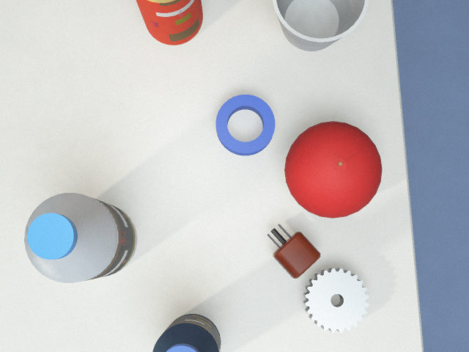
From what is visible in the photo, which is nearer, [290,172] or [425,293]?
[290,172]

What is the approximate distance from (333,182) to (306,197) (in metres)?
0.027

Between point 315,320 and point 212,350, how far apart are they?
0.412ft

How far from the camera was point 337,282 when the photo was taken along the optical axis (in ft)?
2.259

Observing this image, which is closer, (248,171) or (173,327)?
(173,327)

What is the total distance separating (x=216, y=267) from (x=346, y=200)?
0.137 meters

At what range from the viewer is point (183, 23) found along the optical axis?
667 mm

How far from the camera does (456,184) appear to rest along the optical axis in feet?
4.680

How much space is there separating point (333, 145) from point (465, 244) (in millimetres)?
847

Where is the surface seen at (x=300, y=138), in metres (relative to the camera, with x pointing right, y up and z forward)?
(0.055, 0.031, 0.670)

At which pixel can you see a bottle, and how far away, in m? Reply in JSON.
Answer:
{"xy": [79, 238], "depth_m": 0.541}

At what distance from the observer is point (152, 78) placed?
72.8 cm

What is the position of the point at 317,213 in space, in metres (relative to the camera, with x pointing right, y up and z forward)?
(0.069, -0.032, 0.672)

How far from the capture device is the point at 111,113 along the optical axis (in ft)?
2.380

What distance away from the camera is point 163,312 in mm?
709

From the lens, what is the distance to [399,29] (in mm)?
1452

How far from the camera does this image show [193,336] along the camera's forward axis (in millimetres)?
589

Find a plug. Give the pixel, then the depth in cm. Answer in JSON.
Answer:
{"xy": [294, 252], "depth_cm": 67.7}
